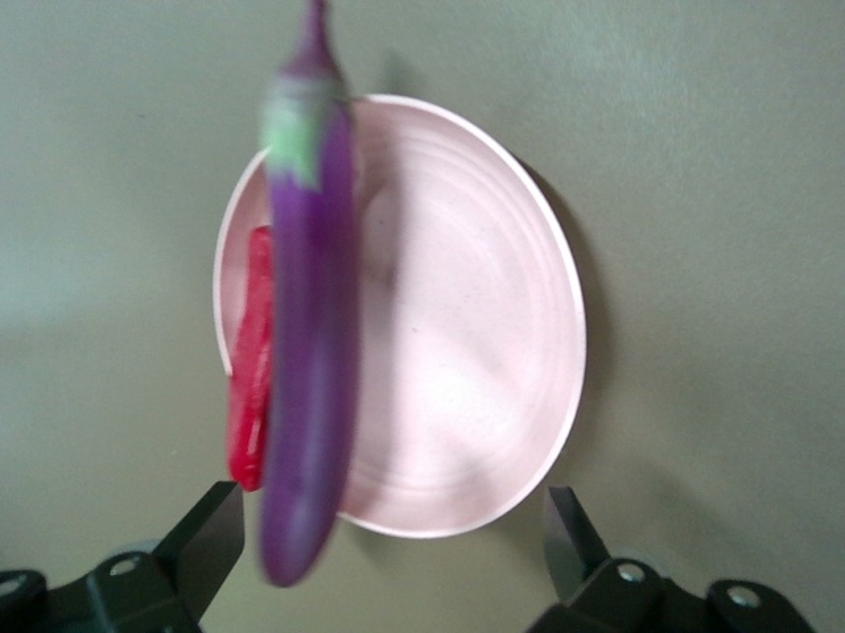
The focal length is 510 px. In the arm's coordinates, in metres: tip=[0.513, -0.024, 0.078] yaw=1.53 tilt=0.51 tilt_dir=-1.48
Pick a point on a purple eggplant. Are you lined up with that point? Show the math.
Purple eggplant: pixel (310, 342)
Where the gripper would land: (483, 439)
Error right in the image ≈ -0.054 m
Error up in the image ≈ 0.048 m
Image right, in the arm's axes = (cos(yaw), sin(yaw)) = (cos(1.53), sin(1.53)) = (0.041, 0.999)
Image up, in the arm's axes = (-sin(yaw), cos(yaw)) = (-0.999, 0.041)
Move = error right × image right + error up × image up = -0.054 × (0.041, 0.999) + 0.048 × (-0.999, 0.041) = (-0.050, -0.052) m
Target = tip + move = (0.513, -0.024) + (-0.050, -0.052) = (0.463, -0.076) m
Length of the move = √((-0.050)² + (-0.052)²) = 0.072 m
Lined up (within 0.02 m)? 0.072 ≥ 0.02, so no
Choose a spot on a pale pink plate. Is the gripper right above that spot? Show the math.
Pale pink plate: pixel (464, 331)
Where the gripper would land: (483, 439)
Error right in the image ≈ -0.010 m
Error up in the image ≈ 0.048 m
Image right, in the arm's axes = (cos(yaw), sin(yaw)) = (cos(1.53), sin(1.53)) = (0.041, 0.999)
Image up, in the arm's axes = (-sin(yaw), cos(yaw)) = (-0.999, 0.041)
Move = error right × image right + error up × image up = -0.010 × (0.041, 0.999) + 0.048 × (-0.999, 0.041) = (-0.048, -0.008) m
Target = tip + move = (0.513, -0.024) + (-0.048, -0.008) = (0.465, -0.032) m
Length of the move = √((-0.048)² + (-0.008)²) = 0.049 m
Lined up (within 0.02 m)? 0.049 ≥ 0.02, so no
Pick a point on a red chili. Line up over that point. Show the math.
Red chili: pixel (250, 383)
Where the gripper would land: (483, 439)
Error right in the image ≈ -0.106 m
Error up in the image ≈ 0.022 m
Image right, in the arm's axes = (cos(yaw), sin(yaw)) = (cos(1.53), sin(1.53)) = (0.041, 0.999)
Image up, in the arm's axes = (-sin(yaw), cos(yaw)) = (-0.999, 0.041)
Move = error right × image right + error up × image up = -0.106 × (0.041, 0.999) + 0.022 × (-0.999, 0.041) = (-0.026, -0.105) m
Target = tip + move = (0.513, -0.024) + (-0.026, -0.105) = (0.487, -0.129) m
Length of the move = √((-0.026)² + (-0.105)²) = 0.108 m
Lined up to begin with (within 0.02 m)? 0.108 ≥ 0.02, so no
